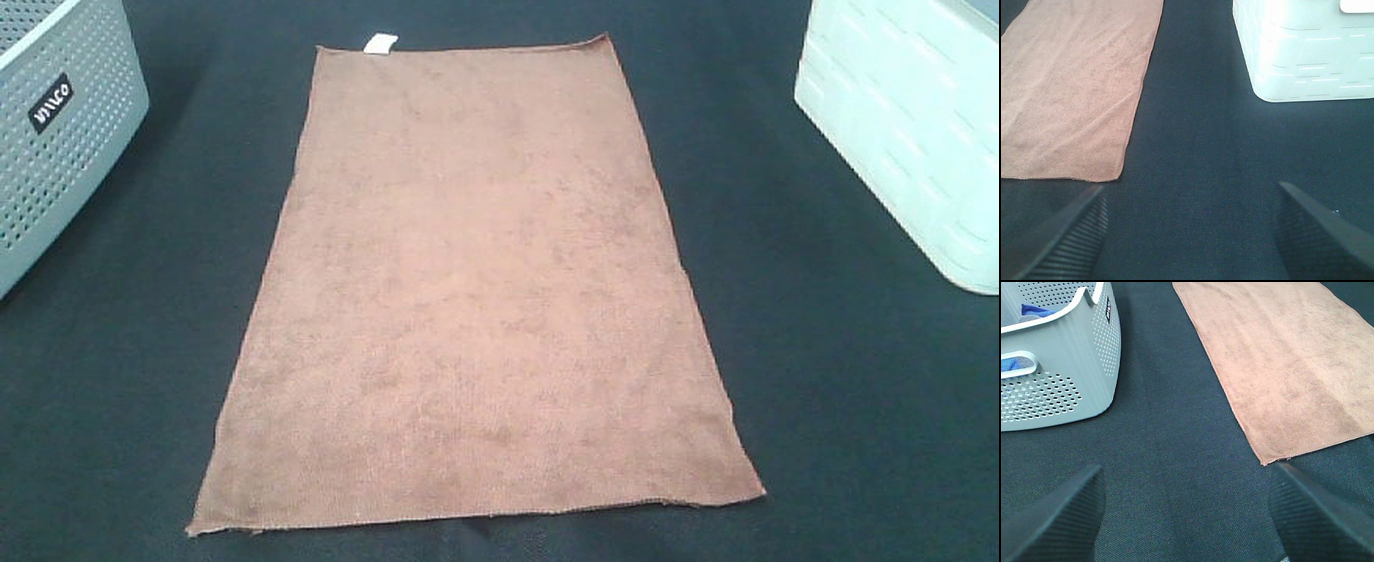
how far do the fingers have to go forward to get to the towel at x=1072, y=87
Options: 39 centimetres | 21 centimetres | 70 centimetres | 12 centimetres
39 centimetres

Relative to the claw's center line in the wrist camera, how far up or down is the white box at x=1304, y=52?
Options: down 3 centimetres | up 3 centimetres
up 3 centimetres

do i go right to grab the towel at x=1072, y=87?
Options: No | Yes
No

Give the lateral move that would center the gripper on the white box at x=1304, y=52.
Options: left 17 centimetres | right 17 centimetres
right 17 centimetres

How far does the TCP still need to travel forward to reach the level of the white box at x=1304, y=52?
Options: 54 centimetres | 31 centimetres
31 centimetres

